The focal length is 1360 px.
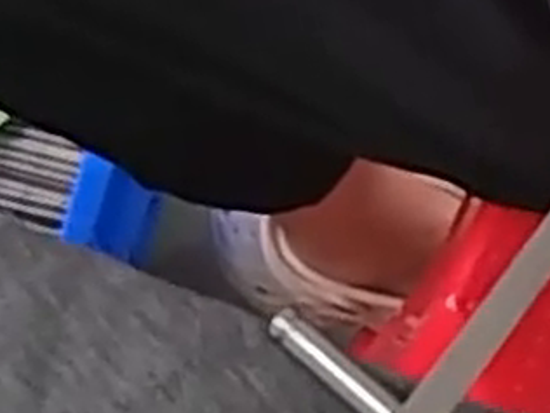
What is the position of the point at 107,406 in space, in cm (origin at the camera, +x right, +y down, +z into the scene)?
(-2.0, 2.4, 16.1)

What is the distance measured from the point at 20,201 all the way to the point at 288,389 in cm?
63.3

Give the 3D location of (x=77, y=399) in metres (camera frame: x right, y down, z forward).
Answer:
(-0.023, 0.023, 0.162)

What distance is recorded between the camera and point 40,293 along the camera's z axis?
16.4 centimetres

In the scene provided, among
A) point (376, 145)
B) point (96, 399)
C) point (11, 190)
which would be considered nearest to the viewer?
point (96, 399)

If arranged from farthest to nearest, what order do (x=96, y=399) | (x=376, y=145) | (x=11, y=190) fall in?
(x=11, y=190), (x=376, y=145), (x=96, y=399)

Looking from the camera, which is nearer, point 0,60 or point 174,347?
point 174,347

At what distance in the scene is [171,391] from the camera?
160mm

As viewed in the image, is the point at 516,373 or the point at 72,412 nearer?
the point at 72,412

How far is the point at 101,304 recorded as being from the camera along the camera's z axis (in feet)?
0.535

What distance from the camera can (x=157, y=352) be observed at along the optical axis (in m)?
0.162

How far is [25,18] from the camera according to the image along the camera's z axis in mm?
451

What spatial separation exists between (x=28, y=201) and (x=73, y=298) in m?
0.623

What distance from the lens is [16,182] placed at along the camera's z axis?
782mm

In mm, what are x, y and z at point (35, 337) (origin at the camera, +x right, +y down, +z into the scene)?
(-28, 16, 164)

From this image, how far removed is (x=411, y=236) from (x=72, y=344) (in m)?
0.532

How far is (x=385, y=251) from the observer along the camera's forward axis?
2.285 feet

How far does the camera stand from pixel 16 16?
451mm

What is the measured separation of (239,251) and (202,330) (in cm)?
62.5

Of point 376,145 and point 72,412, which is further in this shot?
point 376,145

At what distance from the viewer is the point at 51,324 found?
0.536 feet

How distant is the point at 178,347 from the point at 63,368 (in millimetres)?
14
